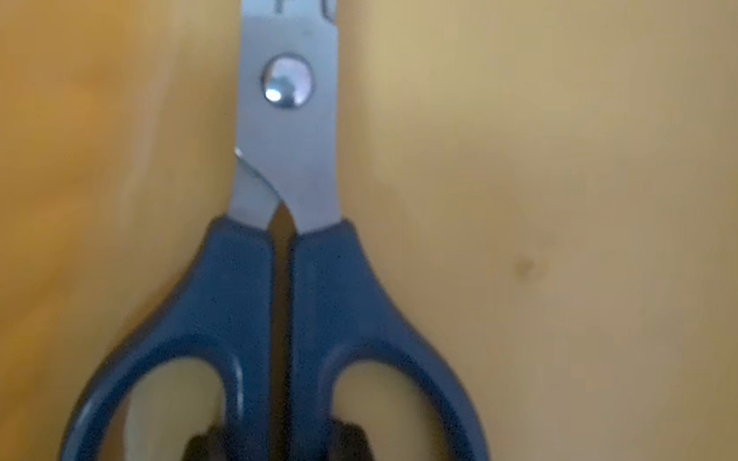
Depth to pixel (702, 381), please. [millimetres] 113 mm
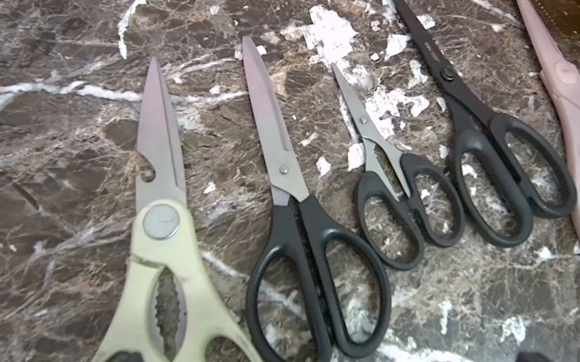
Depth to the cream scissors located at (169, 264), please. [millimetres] 178 mm
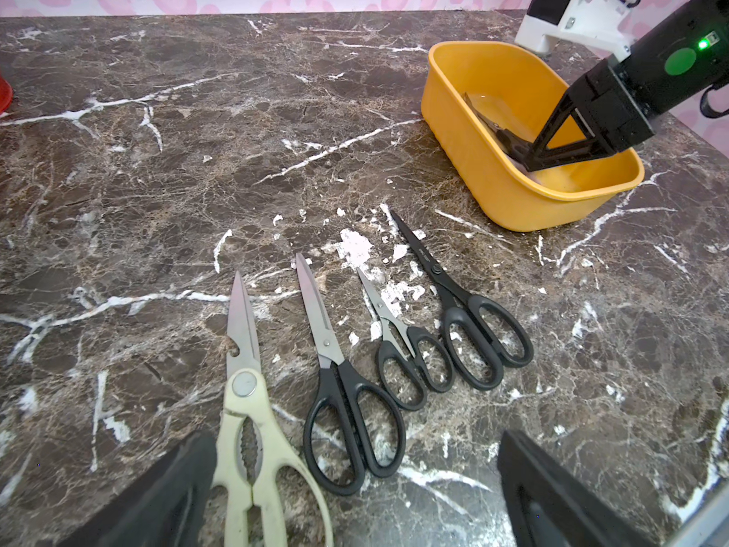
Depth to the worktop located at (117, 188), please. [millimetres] 268 mm
